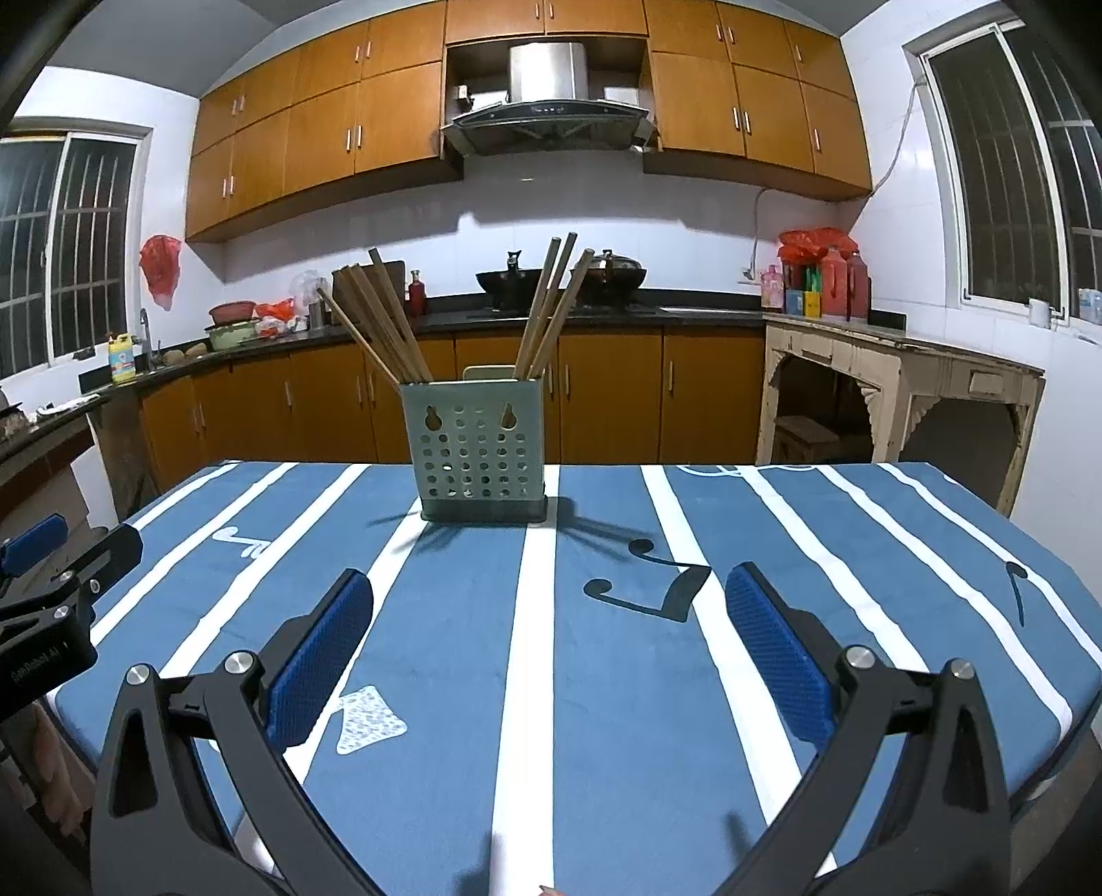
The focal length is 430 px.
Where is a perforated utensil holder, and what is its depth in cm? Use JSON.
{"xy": [476, 431], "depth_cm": 38.5}
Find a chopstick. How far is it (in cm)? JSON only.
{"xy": [407, 328], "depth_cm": 34.0}
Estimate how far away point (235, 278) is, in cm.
195.8
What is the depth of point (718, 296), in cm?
191.1
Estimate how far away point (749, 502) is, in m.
0.44
